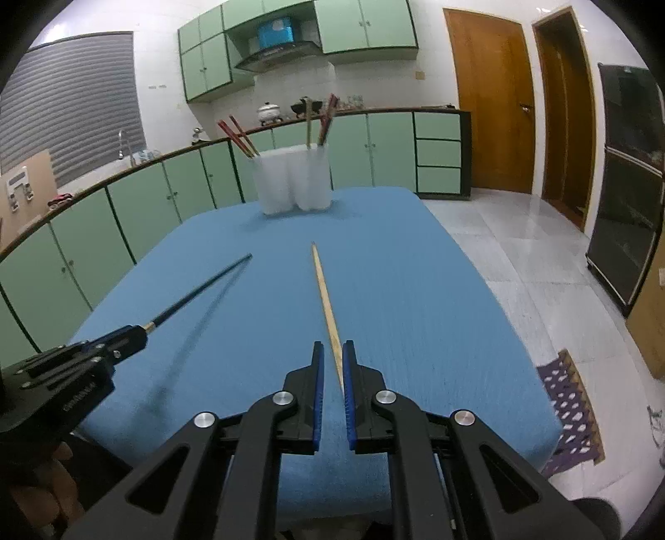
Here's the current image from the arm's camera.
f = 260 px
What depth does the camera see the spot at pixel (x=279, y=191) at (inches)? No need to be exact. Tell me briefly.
The depth is 18 inches.
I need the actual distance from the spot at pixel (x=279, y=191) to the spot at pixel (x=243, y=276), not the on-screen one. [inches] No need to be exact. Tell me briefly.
approx 9 inches
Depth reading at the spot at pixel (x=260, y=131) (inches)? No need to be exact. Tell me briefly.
The depth is 77 inches.
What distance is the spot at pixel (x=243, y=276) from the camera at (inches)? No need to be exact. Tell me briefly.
Depth: 12 inches.
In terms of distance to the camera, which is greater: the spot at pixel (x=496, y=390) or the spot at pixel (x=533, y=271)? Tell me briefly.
The spot at pixel (x=533, y=271) is more distant.
